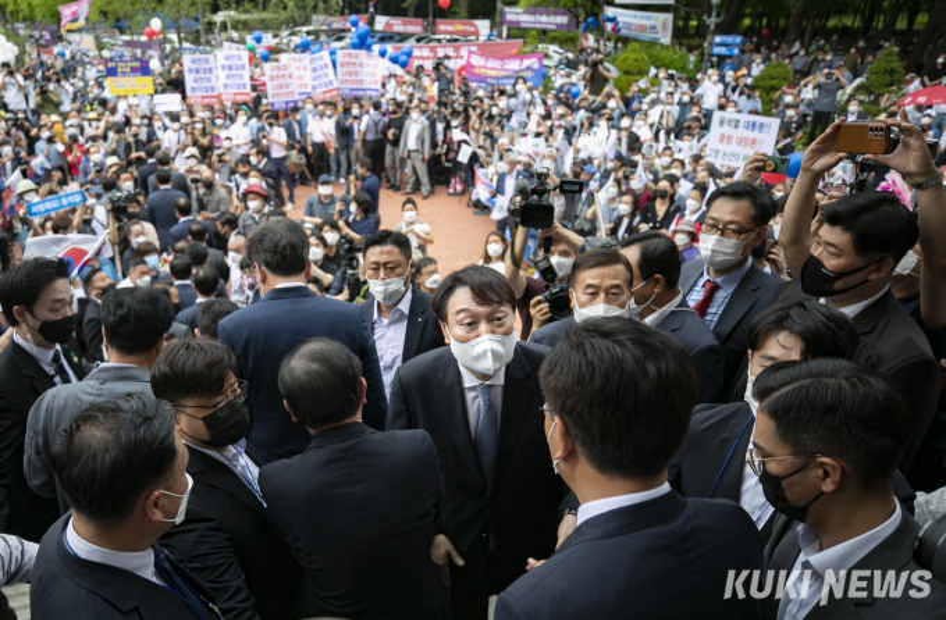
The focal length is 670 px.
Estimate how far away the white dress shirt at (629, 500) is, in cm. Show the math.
Opposite edges: (576, 516), (669, 483)
Real size ~ 24.2 cm
Size in pixels = sqrt((669 - 576)**2 + (516 - 483)**2) = 99 px
Distance from the camera = focal length * real size / size in pixels = 670 * 24.2 / 99 = 163.8 cm
